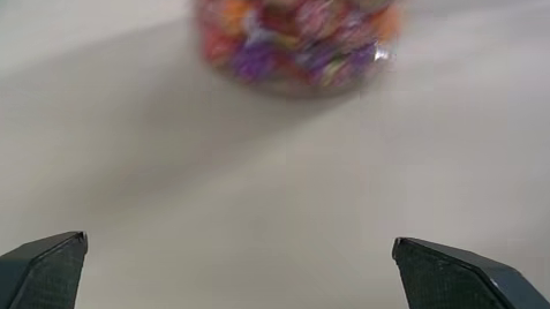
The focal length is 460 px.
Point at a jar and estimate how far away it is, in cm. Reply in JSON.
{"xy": [298, 19], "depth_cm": 20.8}
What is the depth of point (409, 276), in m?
0.099
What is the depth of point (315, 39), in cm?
21.5
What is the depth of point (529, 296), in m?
0.067
